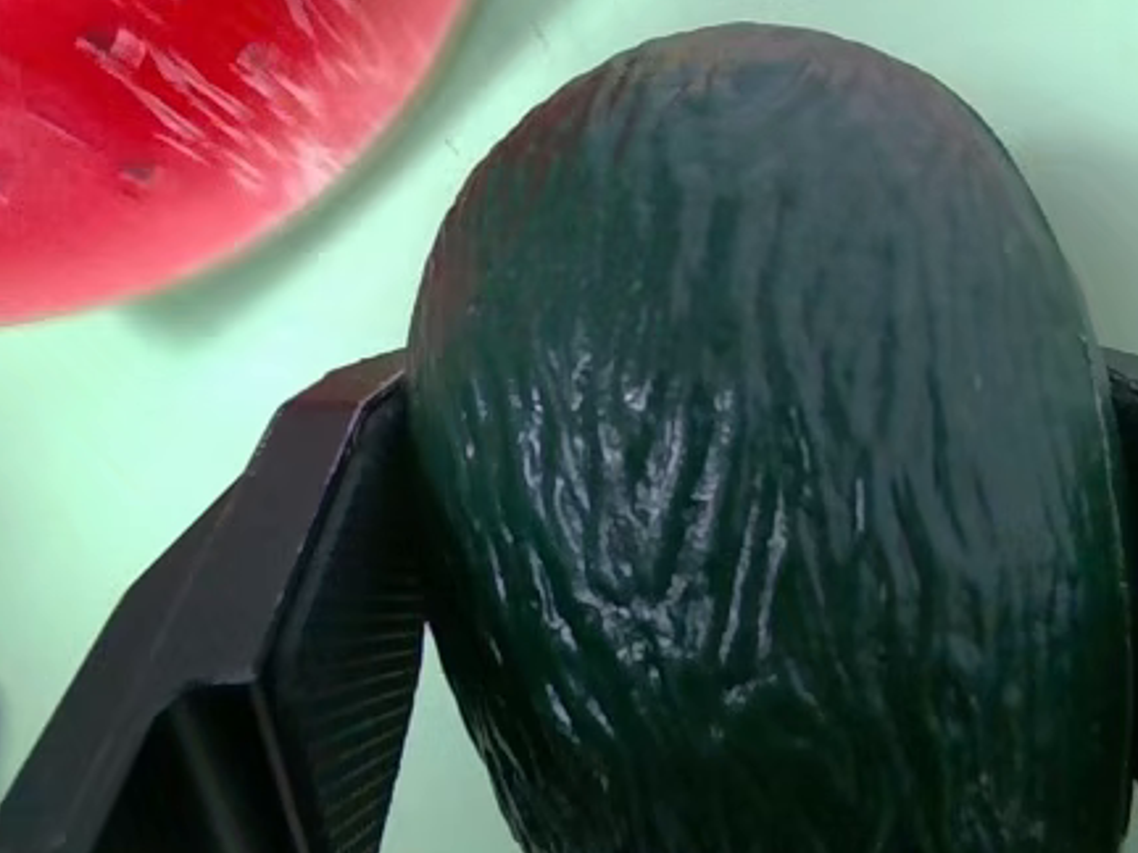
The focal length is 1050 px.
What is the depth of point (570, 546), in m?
0.066
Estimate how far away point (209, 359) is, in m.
0.135
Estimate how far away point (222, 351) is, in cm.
13.5
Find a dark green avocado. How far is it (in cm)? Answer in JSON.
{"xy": [765, 414], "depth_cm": 6.4}
